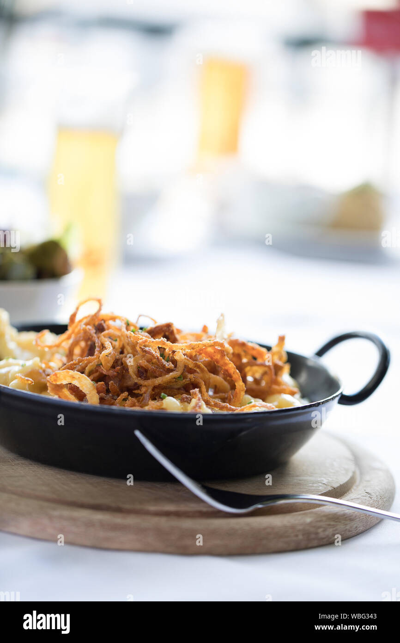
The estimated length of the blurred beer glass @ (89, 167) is 7.9 inches.
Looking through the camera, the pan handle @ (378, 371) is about 23.5 inches away.
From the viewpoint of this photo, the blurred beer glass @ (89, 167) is 35.1 inches away.
